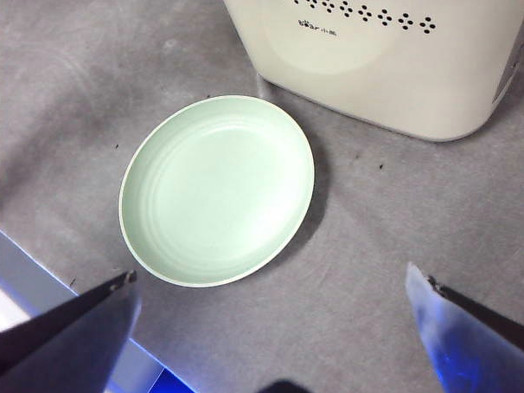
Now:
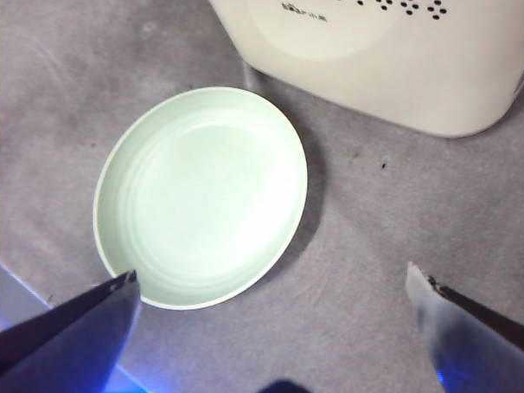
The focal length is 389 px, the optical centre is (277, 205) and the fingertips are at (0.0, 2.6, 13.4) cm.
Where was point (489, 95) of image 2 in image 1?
[472, 102]
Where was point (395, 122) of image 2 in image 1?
[391, 127]
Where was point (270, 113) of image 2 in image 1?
[281, 119]
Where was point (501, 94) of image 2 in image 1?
[482, 102]
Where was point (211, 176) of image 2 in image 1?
[226, 174]
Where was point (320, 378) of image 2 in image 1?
[323, 350]
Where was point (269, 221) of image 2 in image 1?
[278, 213]
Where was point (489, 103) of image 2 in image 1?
[472, 109]
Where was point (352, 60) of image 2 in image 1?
[356, 70]
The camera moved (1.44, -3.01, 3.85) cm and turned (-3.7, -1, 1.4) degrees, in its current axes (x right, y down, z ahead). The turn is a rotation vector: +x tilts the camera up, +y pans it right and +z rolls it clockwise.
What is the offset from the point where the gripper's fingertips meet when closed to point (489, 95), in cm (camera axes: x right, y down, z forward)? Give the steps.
Same point in image 1: (472, 102)
Lens distortion: small
With the camera's turn undone = (472, 102) rotated by (3.7, 1, -1.4) degrees = (482, 69)
Parallax in y = 69 - 95 = -26 px
Pixels from centre = 69 - 205 = -136 px
Depth = (focal length * move down - pixels from centre * move ahead) / parallax = (389 * (-3.01) - (-136) * 3.85) / (-26) = (-1170.89 - (-523.6)) / (-26) = -647.29 / (-26) = 24.9 cm
Right of the camera = (x - centre x) * depth / focal length = (489 - 277) * 24.9 / 389 = 13.6 cm
Down from the camera = (y - centre y) * depth / focal length = (95 - 205) * 24.9 / 389 = -7.0 cm
Offset = (right, down, depth) - fingertips = (13.6, -7.0, 24.9) - (0.0, 2.6, 13.4) = (13.6, -9.6, 11.5) cm
Between the fingers? no
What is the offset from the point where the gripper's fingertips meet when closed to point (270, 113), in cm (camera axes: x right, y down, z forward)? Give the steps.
Same point in image 1: (281, 119)
Lens distortion: small
With the camera's turn undone = (281, 119) rotated by (3.7, 1, -1.4) degrees = (285, 92)
Parallax in y = 92 - 113 = -21 px
Pixels from centre = 92 - 205 = -113 px
Depth = (focal length * move down - pixels from centre * move ahead) / parallax = (389 * (-3.01) - (-113) * 3.85) / (-21) = (-1170.89 - (-435.05)) / (-21) = -735.84 / (-21) = 35.0 cm
Right of the camera = (x - centre x) * depth / focal length = (270 - 277) * 35.0 / 389 = -0.6 cm
Down from the camera = (y - centre y) * depth / focal length = (113 - 205) * 35.0 / 389 = -8.3 cm
Offset = (right, down, depth) - fingertips = (-0.6, -8.3, 35.0) - (0.0, 2.6, 13.4) = (-0.6, -10.9, 21.6) cm
Between the fingers? no
